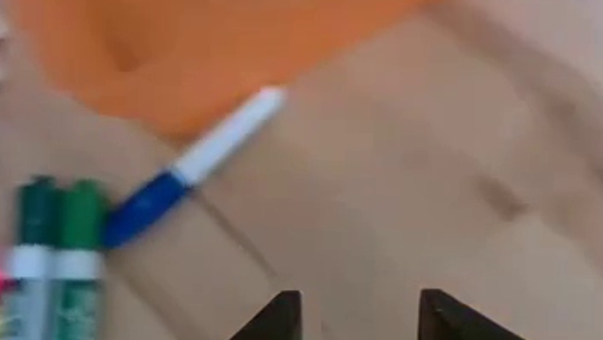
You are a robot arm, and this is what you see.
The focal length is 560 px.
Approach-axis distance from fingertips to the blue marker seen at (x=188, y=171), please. about 11.4 cm
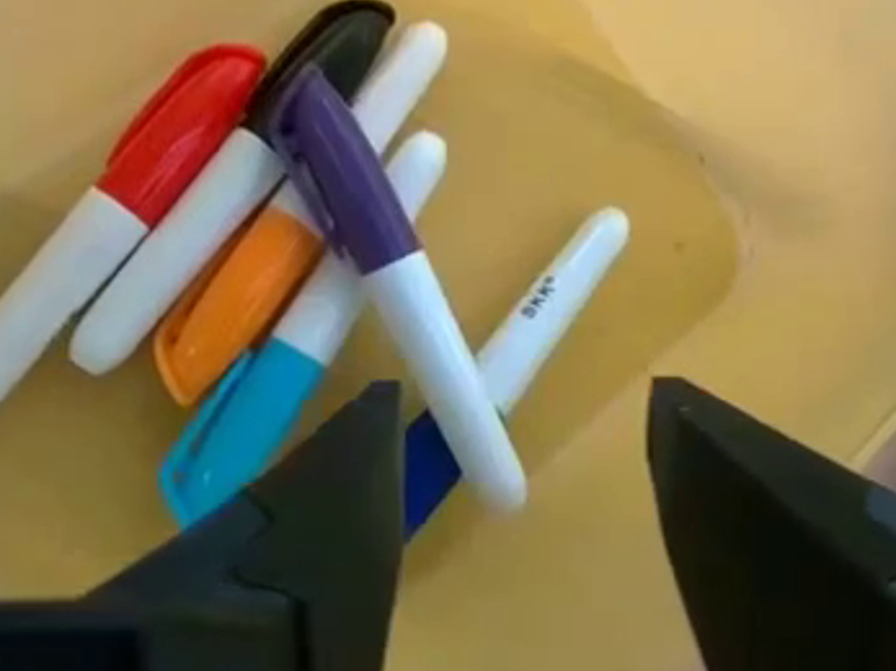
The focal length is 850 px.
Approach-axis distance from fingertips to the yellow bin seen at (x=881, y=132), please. about 12.2 cm
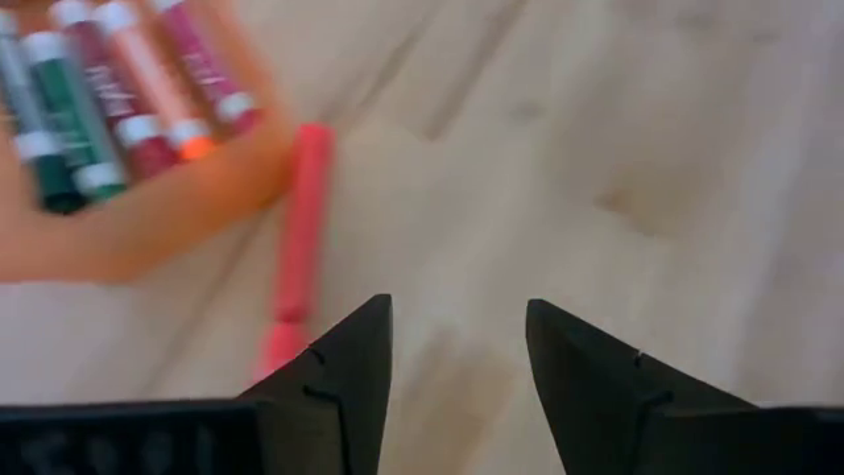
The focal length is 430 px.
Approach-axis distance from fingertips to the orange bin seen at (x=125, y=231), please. about 5.8 cm
